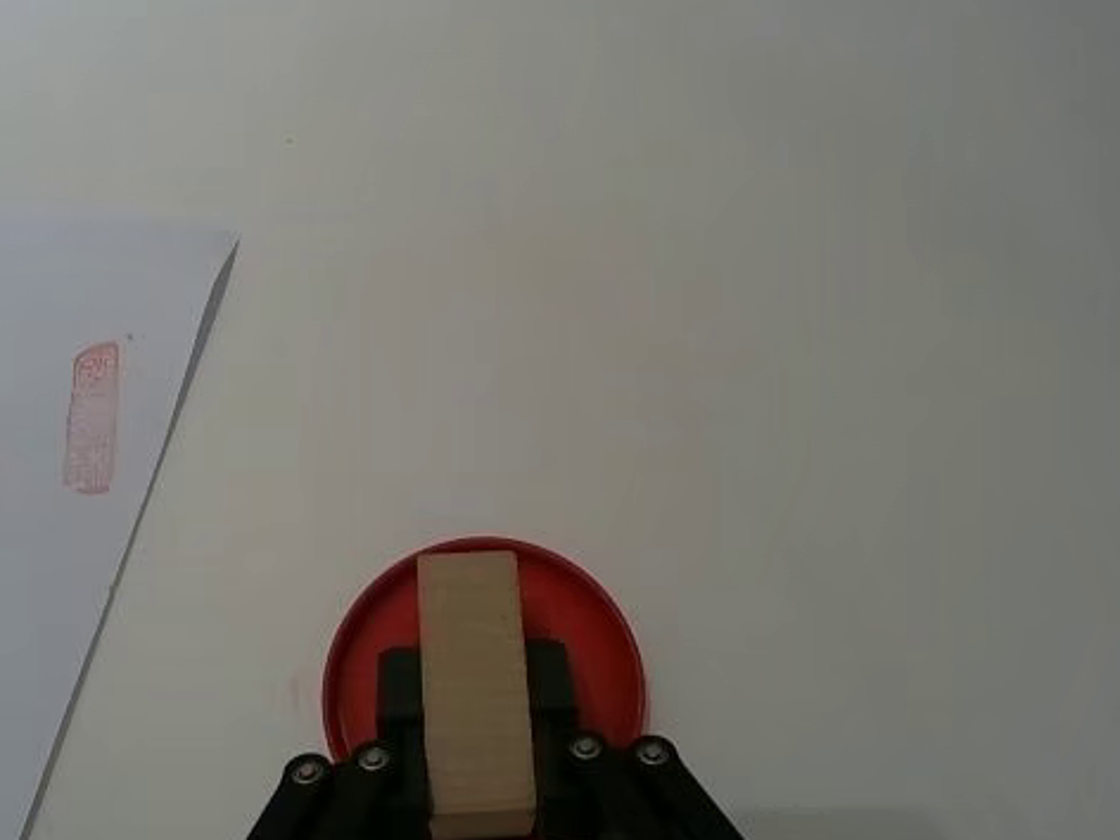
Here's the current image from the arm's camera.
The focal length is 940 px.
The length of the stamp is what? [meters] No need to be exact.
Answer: 0.05 m
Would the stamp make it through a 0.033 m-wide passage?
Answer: Yes
